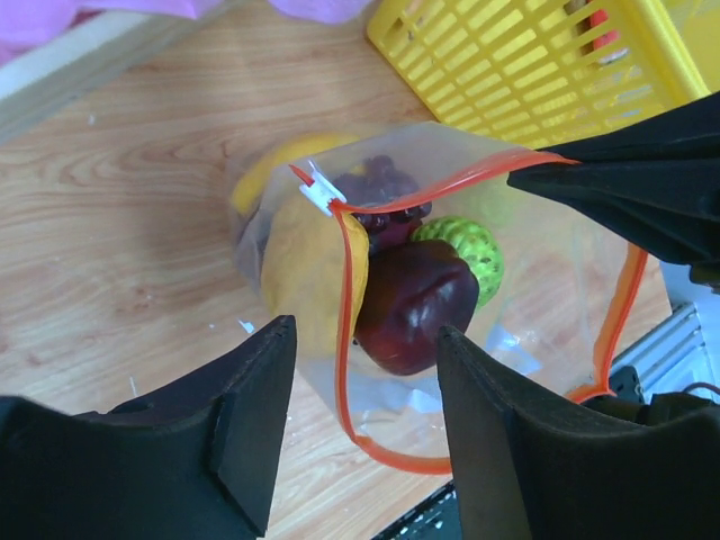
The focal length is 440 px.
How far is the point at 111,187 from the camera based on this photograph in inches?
12.57

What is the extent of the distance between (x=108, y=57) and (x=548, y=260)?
486 millimetres

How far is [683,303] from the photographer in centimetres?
72.8

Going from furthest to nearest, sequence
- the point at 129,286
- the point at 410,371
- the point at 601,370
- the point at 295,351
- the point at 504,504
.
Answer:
the point at 129,286
the point at 410,371
the point at 601,370
the point at 295,351
the point at 504,504

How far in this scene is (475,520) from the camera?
90 mm

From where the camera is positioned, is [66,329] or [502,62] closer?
[66,329]

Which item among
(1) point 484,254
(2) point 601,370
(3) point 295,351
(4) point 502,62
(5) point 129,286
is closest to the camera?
(3) point 295,351

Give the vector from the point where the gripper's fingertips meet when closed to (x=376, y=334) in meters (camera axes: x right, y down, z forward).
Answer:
(0.006, 0.016, 0.101)

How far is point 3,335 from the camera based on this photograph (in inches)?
11.16

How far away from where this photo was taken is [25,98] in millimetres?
266

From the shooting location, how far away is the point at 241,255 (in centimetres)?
34.7

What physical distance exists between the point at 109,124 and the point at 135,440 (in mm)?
345

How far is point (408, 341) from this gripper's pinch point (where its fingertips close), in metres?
0.101

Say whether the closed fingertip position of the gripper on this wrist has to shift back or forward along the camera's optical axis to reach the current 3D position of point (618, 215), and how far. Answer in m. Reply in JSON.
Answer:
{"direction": "forward", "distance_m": 0.029}

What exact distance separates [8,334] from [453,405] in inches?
12.19

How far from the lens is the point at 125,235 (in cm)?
32.2

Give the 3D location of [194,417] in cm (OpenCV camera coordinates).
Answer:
(-2.6, 2.1, 6.5)

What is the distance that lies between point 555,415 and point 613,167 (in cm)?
11.5

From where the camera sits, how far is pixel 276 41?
390 millimetres

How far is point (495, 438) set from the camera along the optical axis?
0.252 feet

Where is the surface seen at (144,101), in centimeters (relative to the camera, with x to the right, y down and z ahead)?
(-17.1, -13.2, 33.4)

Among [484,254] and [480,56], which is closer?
[484,254]

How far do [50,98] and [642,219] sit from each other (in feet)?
1.140

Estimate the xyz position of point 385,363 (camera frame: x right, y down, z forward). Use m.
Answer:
(0.011, 0.052, 0.257)

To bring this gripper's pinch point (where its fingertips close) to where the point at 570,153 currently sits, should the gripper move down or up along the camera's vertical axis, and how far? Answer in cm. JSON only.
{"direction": "up", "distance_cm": 6.4}

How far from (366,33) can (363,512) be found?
462mm

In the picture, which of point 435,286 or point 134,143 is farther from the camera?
point 134,143
